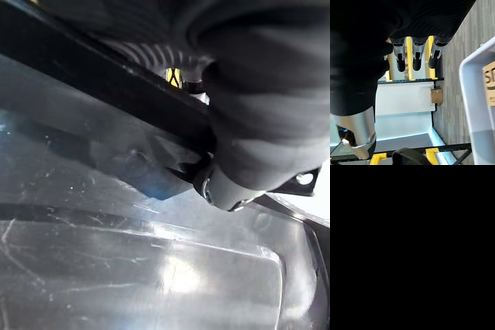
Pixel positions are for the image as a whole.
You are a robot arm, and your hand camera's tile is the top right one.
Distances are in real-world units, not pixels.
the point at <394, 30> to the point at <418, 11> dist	2.0 cm
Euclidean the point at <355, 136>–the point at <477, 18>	125.3 cm
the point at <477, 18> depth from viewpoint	99.2 cm
